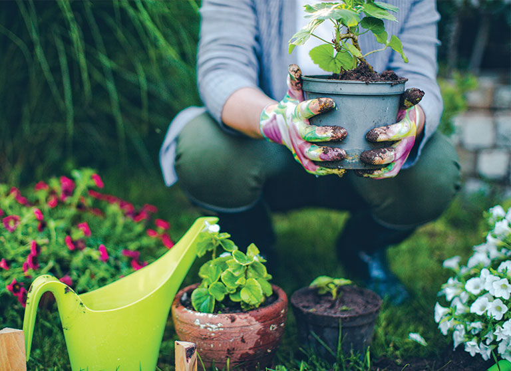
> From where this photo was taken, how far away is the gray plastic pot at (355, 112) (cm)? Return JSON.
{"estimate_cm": 105.4}
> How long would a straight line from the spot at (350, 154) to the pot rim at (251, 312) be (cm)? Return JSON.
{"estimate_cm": 28.0}
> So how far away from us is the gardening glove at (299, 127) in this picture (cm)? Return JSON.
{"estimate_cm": 108.7}
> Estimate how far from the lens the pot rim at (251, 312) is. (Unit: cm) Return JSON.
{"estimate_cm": 111.1}
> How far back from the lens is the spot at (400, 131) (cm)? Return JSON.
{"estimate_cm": 108.2}
